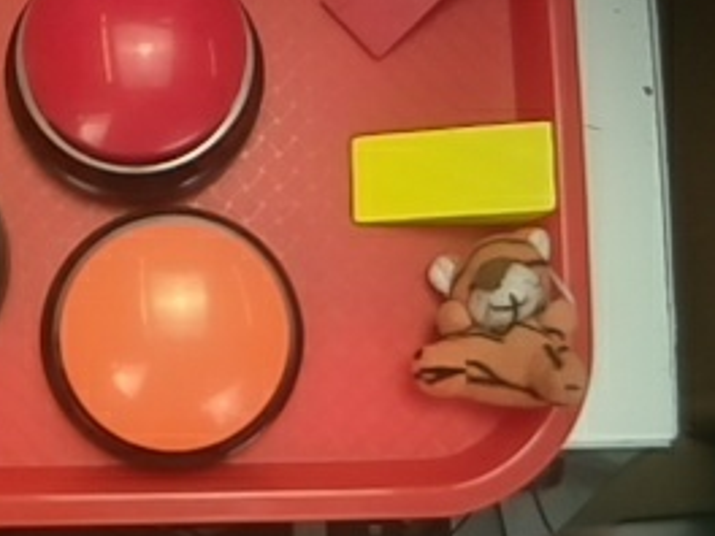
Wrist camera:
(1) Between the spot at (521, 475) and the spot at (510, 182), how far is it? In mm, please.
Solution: Estimated: 98 millimeters.
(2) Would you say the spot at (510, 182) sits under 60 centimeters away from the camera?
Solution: Yes.
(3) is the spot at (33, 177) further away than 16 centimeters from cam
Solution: Yes.
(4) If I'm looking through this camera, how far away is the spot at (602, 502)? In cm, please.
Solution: Looks like 32.1 centimeters.
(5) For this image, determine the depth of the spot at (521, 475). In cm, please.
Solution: Its depth is about 30.5 centimeters.
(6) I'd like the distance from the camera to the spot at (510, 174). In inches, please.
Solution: That's 12.5 inches.
